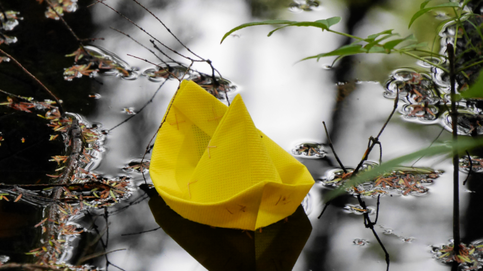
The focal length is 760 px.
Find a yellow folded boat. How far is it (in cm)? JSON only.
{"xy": [223, 165], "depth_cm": 85.8}
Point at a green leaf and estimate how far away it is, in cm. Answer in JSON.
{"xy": [288, 23], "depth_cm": 66.2}
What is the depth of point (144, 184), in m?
0.961
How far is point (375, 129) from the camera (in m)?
1.063
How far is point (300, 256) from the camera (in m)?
0.860
